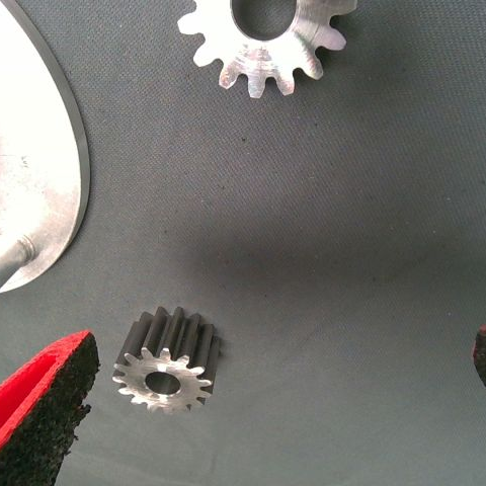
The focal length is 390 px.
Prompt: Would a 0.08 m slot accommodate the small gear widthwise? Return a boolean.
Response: true

